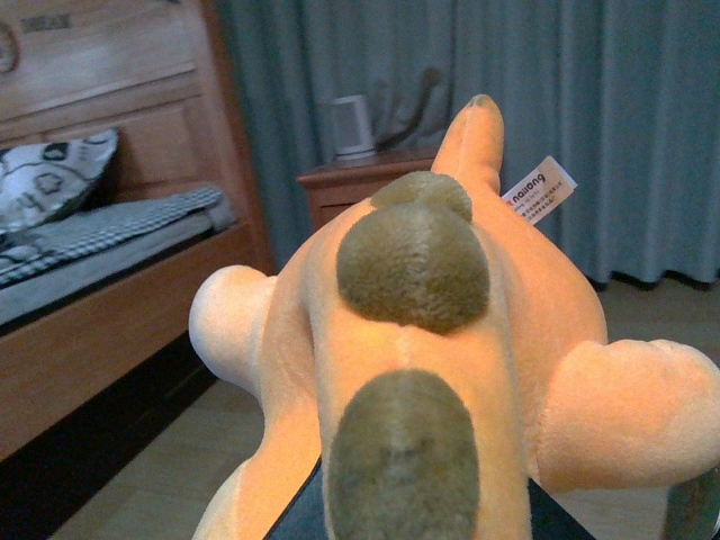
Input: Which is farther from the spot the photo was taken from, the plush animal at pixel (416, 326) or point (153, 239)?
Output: Comparing the plush animal at pixel (416, 326) with point (153, 239), the object at greater depth is point (153, 239).
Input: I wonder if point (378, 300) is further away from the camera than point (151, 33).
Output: no
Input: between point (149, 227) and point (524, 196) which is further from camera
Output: Of point (149, 227) and point (524, 196), the one sitting further away is point (149, 227).
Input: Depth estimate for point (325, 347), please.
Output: The camera sees point (325, 347) at a depth of 69 millimeters.
